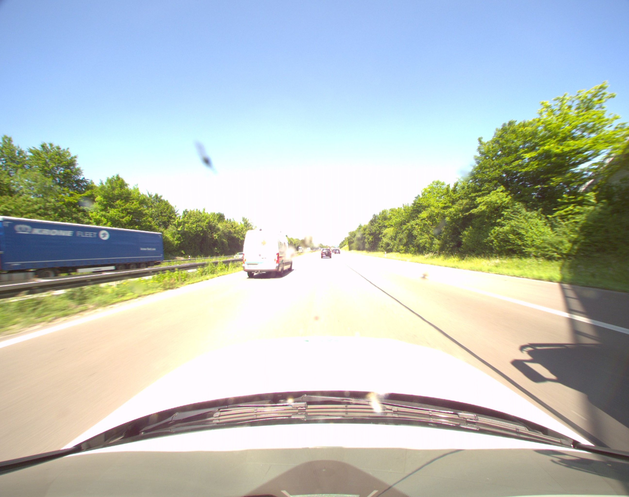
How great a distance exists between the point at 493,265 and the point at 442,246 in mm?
9982

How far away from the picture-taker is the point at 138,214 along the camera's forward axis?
3663cm

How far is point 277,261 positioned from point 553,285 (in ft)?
38.0

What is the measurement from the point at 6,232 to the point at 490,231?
108 ft

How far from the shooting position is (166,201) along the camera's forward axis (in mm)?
52101

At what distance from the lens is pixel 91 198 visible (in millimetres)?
33730

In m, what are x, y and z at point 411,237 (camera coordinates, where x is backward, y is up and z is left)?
(-37.26, 1.43, -14.68)

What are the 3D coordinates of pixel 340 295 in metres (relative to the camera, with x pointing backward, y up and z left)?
(-7.70, -1.57, -0.71)

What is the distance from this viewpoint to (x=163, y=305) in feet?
21.8

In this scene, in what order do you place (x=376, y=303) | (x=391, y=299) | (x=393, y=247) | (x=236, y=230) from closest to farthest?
(x=376, y=303) → (x=391, y=299) → (x=393, y=247) → (x=236, y=230)

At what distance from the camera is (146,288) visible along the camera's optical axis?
8895 millimetres

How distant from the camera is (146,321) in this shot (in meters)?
5.07

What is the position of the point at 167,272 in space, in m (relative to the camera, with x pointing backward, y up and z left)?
(-10.61, -1.15, 6.84)

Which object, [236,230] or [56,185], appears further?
[236,230]

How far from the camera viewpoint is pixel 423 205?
34388 mm

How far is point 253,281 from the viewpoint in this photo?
1144 centimetres

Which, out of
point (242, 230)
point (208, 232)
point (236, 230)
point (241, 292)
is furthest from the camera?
point (242, 230)

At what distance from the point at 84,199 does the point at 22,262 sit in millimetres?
27118

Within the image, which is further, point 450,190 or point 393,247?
point 393,247

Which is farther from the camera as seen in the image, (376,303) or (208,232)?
(208,232)

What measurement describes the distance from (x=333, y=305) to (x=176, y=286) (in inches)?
283

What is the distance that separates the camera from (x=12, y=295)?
5.58 meters

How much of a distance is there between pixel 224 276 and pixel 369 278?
27.9 ft
